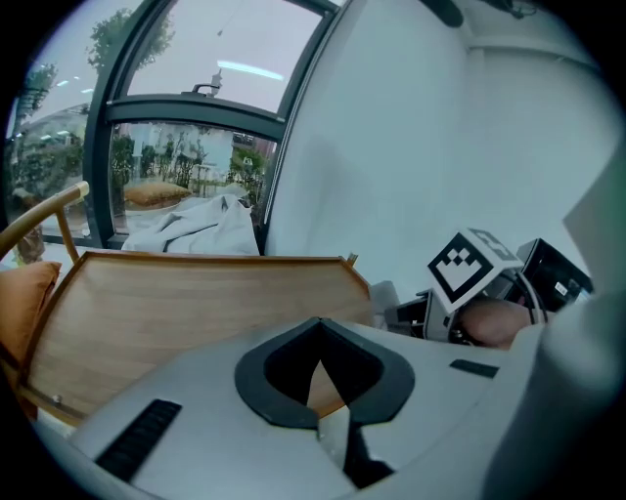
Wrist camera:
Which object, the spot at pixel (294, 292) or the spot at pixel (405, 321), has more distance to the camera? Reply in plain English.
=> Looking at the spot at pixel (294, 292) and the spot at pixel (405, 321), the one further back is the spot at pixel (294, 292).
Give me the direct distance from the spot at pixel (269, 307) to the spot at pixel (294, 292). In inches, please. Reply in plain English.
=> distance from the spot at pixel (269, 307) to the spot at pixel (294, 292) is roughly 2.3 in
How far do you reckon the spot at pixel (428, 213) is from the spot at pixel (405, 321) (inches)? Reply in plain English.
=> distance from the spot at pixel (428, 213) to the spot at pixel (405, 321) is roughly 9.2 in
Report the point-to-point distance between the spot at pixel (264, 198) and the spot at pixel (209, 173). In inches, please. Reply in plain English.
=> Going straight from the spot at pixel (264, 198) to the spot at pixel (209, 173) covers 12.2 in.
I want to know how far the spot at pixel (264, 198) is from the camera. In inches, please. Reply in plain English.
=> The distance from the camera to the spot at pixel (264, 198) is 25.6 in.
Nearer to camera: the spot at pixel (428, 213), or the spot at pixel (232, 154)? Reply in plain English.
=> Of the spot at pixel (428, 213) and the spot at pixel (232, 154), the camera is closer to the spot at pixel (428, 213).
At what distance from the camera does the spot at pixel (269, 307) appear (inches)? Reply in plain English.
=> Looking through the camera, the spot at pixel (269, 307) is about 8.9 in away.
Camera distance of the spot at pixel (209, 173) (inches)? Reply in plain English.
=> Looking through the camera, the spot at pixel (209, 173) is about 22.8 in away.
